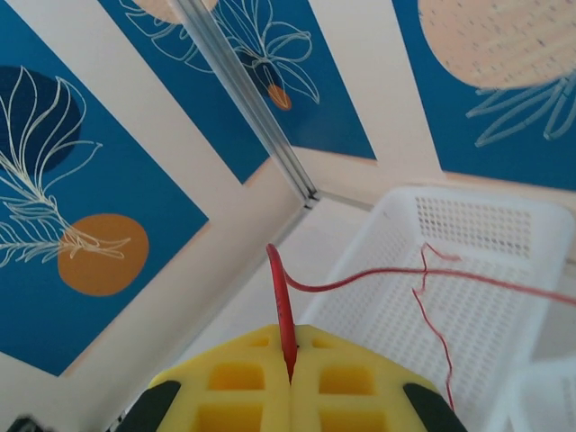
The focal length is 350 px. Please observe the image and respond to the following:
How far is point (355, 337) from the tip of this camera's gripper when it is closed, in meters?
0.492

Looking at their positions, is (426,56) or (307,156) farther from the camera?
(307,156)

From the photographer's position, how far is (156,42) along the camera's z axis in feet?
2.045

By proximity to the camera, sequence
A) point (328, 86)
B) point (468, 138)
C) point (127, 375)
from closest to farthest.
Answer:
point (468, 138)
point (328, 86)
point (127, 375)

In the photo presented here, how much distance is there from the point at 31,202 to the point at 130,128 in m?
0.201

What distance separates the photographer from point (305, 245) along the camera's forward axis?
768 millimetres

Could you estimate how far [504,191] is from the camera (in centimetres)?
48.3

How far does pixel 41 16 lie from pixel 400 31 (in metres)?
0.516

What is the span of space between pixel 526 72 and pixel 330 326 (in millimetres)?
395

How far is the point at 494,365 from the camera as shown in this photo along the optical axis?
1.438ft

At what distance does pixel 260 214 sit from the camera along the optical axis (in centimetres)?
85.8

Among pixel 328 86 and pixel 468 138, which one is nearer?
pixel 468 138

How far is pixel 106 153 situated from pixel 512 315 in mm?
680

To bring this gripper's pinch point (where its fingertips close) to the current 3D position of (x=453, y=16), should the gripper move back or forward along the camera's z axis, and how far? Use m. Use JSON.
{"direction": "forward", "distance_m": 0.261}

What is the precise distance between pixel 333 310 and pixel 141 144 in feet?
1.480

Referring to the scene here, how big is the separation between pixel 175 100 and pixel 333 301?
46.9 cm

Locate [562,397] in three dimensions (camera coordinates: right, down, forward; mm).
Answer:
(266, 174, 338)

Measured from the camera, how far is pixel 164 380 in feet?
0.212

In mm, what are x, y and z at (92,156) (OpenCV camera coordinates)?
(-334, -103, 605)

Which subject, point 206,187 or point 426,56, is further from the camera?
point 206,187

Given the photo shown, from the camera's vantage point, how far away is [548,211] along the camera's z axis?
43.9 centimetres

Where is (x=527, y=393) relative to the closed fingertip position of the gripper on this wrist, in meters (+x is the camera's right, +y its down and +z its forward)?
(0.225, 0.133, 0.234)

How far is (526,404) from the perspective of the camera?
0.323 m

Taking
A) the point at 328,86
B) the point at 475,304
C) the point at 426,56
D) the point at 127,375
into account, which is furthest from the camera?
the point at 127,375

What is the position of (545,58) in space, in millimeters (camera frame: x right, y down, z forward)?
(243, -148, 328)

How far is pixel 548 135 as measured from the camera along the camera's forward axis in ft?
1.252

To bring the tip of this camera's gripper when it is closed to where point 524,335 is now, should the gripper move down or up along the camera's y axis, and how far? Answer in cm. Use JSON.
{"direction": "down", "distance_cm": 8.9}
